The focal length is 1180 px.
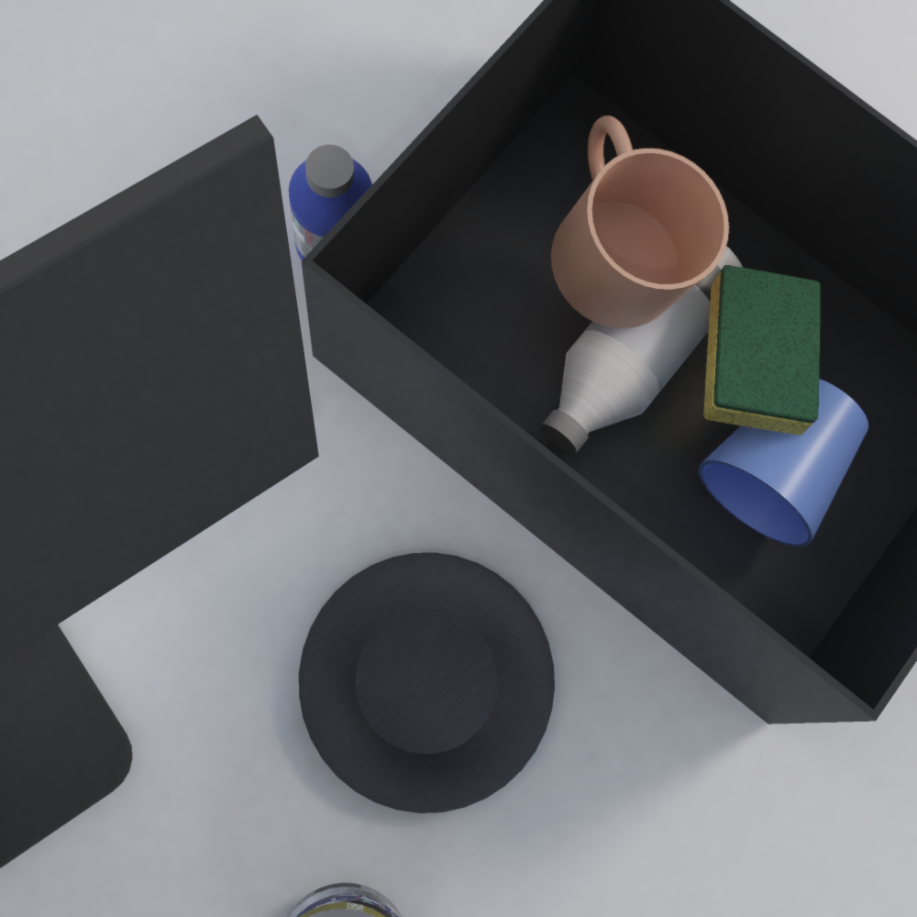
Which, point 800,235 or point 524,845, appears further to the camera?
point 800,235

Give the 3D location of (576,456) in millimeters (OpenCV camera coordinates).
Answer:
(82, -2, 821)

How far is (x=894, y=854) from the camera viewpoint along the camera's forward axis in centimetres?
78.0

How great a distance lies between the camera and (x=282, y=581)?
78.8cm

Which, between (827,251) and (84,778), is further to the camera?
(827,251)

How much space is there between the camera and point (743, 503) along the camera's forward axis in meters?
0.819

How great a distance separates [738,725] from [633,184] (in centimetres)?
36.5

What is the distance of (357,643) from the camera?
2.547 feet

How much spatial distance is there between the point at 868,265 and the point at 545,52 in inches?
10.75

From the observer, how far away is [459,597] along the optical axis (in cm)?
78.6

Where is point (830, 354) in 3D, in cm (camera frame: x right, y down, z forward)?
(26.9, -7.5, 85.5)

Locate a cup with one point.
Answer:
[787,470]

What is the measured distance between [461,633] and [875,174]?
0.399 metres

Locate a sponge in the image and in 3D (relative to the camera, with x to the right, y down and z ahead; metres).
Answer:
(763, 350), at (0.192, -0.068, 0.743)

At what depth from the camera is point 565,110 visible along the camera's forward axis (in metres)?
0.882

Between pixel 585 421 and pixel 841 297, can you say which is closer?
pixel 585 421

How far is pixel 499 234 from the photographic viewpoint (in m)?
0.855

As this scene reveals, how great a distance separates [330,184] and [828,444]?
356 millimetres

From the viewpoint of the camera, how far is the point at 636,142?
88.1 centimetres
